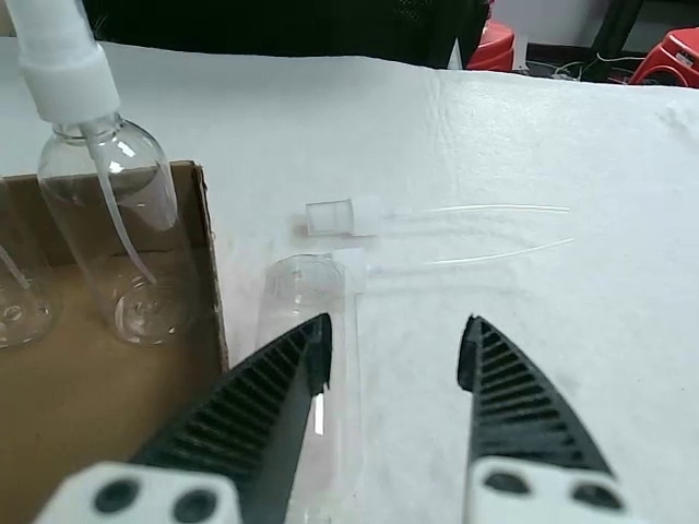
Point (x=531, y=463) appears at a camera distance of 79 mm.
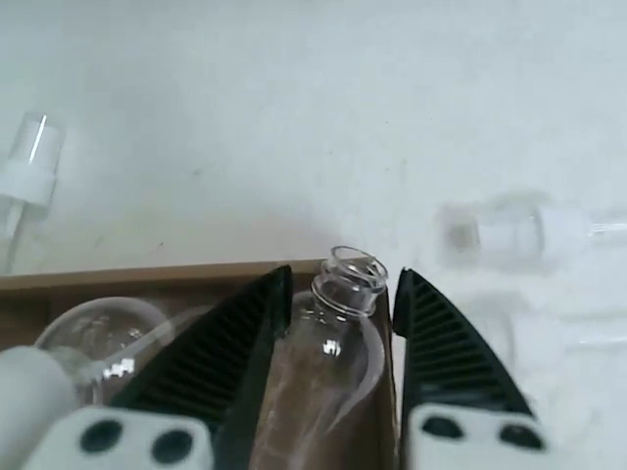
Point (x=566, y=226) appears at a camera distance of 185 mm.
